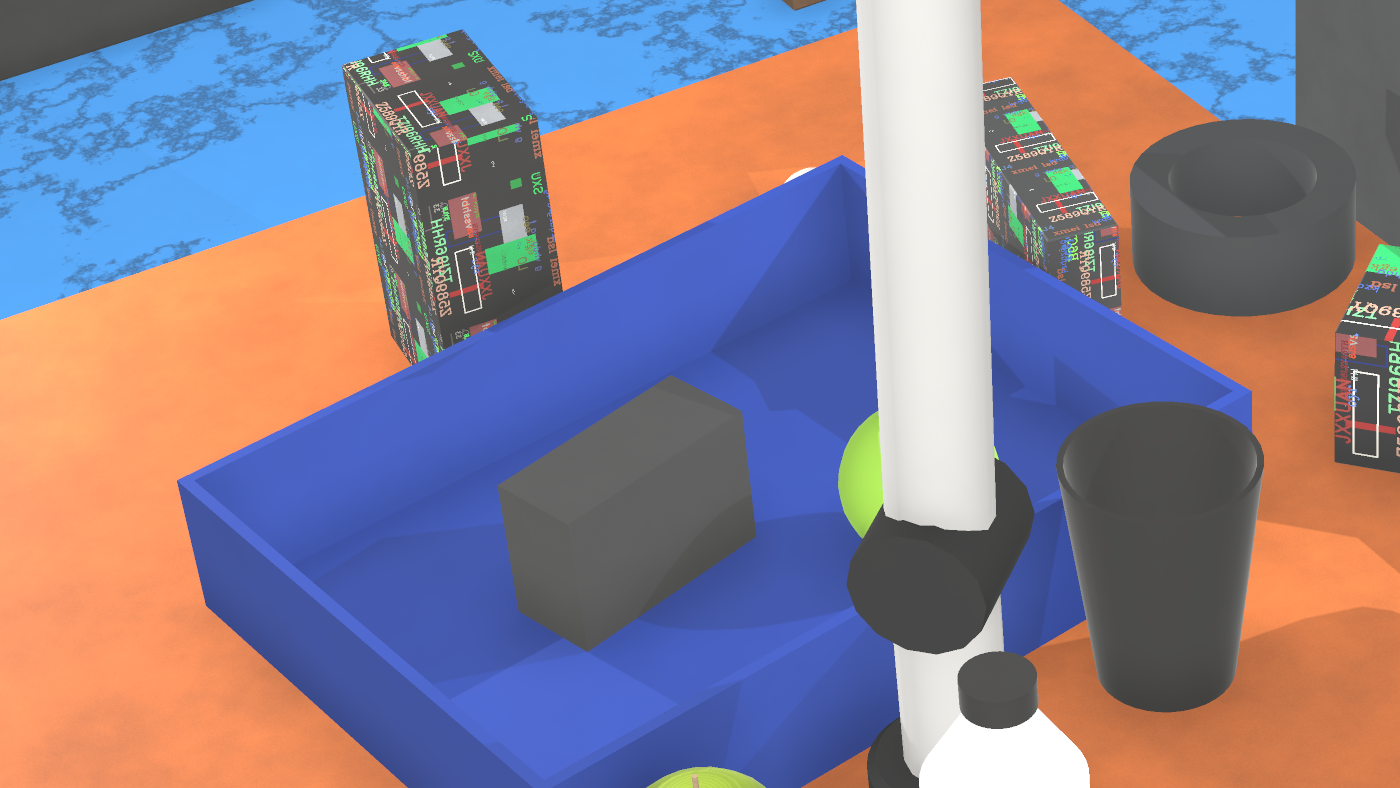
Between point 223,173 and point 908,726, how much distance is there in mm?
2300

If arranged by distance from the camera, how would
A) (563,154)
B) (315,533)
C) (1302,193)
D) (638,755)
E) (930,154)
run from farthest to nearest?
(563,154), (1302,193), (315,533), (638,755), (930,154)

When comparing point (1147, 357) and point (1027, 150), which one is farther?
point (1027, 150)

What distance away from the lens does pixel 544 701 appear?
62.04 inches

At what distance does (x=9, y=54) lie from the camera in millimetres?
3839

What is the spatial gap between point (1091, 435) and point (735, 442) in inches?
7.32

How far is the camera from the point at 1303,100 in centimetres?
226.0

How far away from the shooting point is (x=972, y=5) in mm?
1249

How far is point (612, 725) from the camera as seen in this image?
1557 mm

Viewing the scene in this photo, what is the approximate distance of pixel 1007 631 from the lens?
5.110 feet

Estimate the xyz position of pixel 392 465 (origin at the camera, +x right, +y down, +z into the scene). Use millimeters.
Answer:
(-150, 35, 1692)

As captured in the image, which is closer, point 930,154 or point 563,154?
point 930,154

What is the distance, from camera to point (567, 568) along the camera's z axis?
5.179 feet

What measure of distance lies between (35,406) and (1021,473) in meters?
0.524

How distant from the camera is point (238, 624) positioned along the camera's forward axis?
163.7 centimetres

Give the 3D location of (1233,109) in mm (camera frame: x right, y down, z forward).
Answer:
(544, -290, 3539)

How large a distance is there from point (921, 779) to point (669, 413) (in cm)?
33.3
